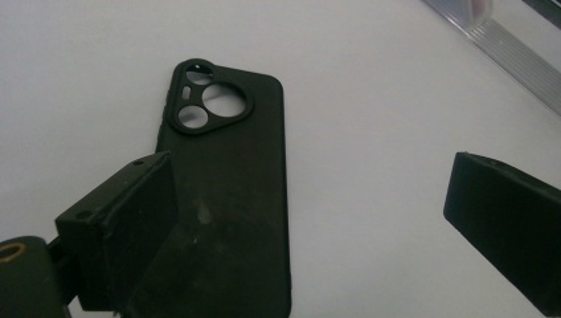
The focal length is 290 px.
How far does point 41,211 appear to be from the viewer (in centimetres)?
14.1

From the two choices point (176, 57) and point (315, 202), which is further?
point (176, 57)

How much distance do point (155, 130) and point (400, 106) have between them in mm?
201

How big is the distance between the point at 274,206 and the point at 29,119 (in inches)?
5.79

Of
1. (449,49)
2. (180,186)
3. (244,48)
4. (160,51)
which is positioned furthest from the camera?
(449,49)

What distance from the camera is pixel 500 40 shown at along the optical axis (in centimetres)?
36.5

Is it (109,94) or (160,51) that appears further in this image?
(160,51)

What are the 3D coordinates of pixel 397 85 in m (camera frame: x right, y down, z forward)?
(0.109, -0.069, 0.267)

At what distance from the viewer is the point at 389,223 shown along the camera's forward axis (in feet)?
0.63

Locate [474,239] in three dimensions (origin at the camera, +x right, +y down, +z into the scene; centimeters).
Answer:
(5.8, 2.4, 8.5)

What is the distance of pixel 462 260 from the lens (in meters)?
0.19

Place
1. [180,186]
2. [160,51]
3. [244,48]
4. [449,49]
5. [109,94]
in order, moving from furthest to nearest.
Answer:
[449,49] → [244,48] → [160,51] → [109,94] → [180,186]

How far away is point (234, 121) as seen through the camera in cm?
18.3

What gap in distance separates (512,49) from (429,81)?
0.579 ft

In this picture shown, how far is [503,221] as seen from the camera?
0.250 ft

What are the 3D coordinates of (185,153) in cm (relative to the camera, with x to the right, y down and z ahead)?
(-5.5, -0.4, 16.6)

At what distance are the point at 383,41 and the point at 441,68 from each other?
0.07m

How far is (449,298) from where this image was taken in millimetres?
176

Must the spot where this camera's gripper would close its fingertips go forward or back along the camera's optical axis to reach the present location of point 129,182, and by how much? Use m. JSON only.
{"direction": "back", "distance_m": 0.039}

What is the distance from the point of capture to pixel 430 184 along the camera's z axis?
0.22 m

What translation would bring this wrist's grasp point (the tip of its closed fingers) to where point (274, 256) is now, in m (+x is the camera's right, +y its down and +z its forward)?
(-0.013, 0.049, 0.040)

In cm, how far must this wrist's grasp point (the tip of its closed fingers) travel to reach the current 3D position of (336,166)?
9.7

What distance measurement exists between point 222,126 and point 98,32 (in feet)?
0.40

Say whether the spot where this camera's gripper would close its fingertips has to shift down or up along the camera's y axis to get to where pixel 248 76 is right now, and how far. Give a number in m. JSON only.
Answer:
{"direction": "up", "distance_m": 0.062}

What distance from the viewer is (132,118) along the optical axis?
17.9cm

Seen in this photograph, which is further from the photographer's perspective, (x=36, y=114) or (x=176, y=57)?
(x=176, y=57)

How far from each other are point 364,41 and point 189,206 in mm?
238
